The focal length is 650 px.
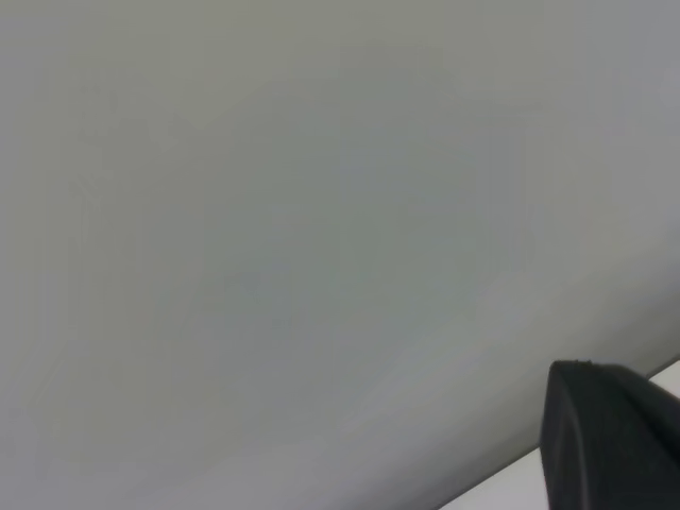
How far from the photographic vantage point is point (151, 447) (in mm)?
506

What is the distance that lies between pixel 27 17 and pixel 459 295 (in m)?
0.366

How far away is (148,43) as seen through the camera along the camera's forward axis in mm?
333

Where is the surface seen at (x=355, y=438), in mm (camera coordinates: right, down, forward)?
(8, 165, 612)

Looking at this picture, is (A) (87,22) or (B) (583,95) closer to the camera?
(A) (87,22)

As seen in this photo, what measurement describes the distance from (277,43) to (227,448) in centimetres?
33.5

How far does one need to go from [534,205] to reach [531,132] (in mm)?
68

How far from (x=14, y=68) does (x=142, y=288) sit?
0.499 feet

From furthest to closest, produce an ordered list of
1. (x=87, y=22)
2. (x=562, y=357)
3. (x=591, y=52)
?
(x=562, y=357) > (x=591, y=52) > (x=87, y=22)

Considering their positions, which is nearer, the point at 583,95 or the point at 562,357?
the point at 583,95

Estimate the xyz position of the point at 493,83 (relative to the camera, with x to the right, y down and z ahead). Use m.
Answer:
(0.095, -0.116, 0.424)

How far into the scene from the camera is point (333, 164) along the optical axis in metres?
0.413

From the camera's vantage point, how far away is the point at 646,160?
0.531 m

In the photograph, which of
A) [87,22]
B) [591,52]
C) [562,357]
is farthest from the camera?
[562,357]

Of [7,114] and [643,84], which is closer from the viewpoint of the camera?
[7,114]

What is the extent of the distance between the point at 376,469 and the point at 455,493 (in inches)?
4.73

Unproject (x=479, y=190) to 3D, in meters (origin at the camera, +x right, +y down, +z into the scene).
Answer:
(0.097, -0.053, 0.478)

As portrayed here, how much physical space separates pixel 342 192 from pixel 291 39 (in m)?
0.108

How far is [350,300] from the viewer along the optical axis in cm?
49.5

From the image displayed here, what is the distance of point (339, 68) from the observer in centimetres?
37.6

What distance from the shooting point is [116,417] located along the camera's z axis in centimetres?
47.5

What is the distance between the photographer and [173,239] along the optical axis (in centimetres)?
40.5

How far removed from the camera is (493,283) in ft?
1.793
